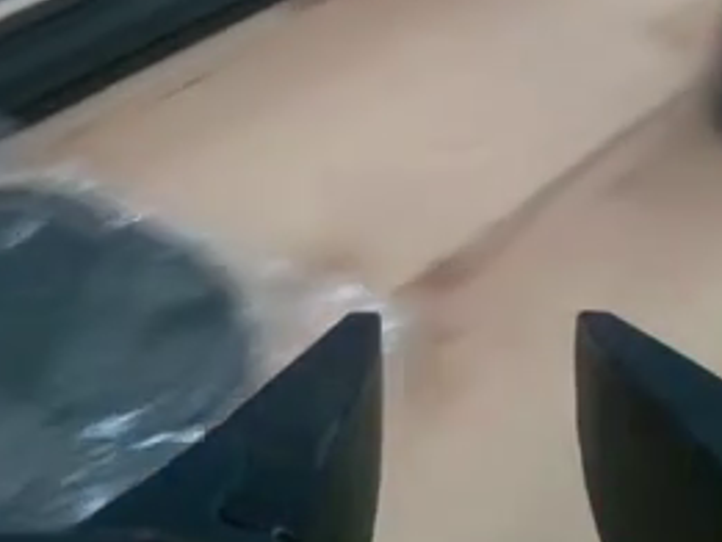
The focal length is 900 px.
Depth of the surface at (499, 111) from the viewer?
25.5 centimeters
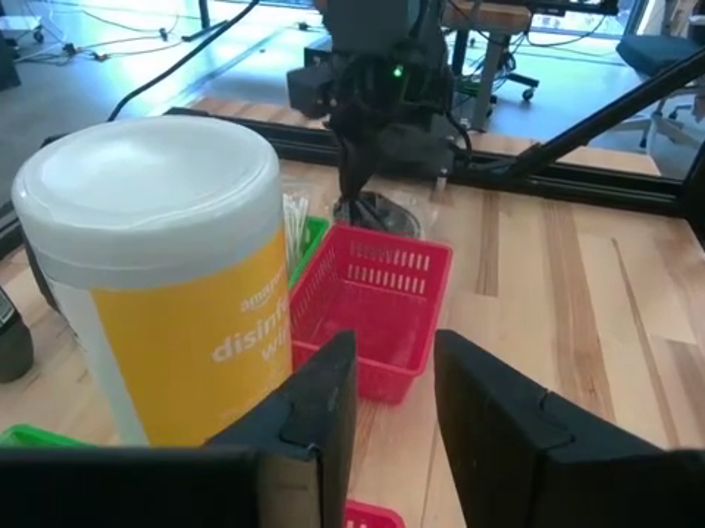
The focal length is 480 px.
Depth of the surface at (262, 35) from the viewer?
420.7 centimeters
